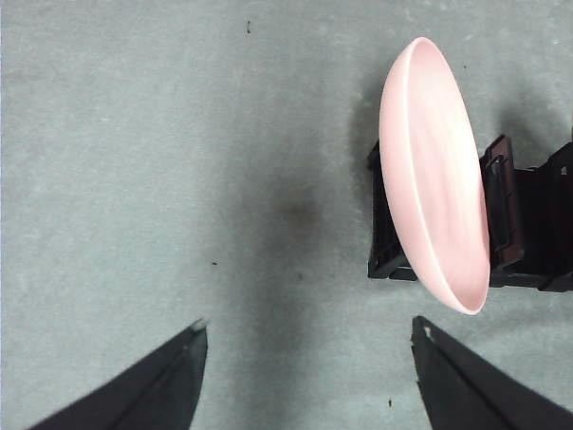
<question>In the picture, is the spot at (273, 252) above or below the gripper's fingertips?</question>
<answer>Above.</answer>
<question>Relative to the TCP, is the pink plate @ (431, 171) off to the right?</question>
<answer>Yes.</answer>
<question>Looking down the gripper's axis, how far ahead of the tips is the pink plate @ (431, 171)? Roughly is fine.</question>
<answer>26cm.</answer>
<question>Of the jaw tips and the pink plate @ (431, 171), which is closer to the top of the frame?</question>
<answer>The pink plate @ (431, 171).</answer>
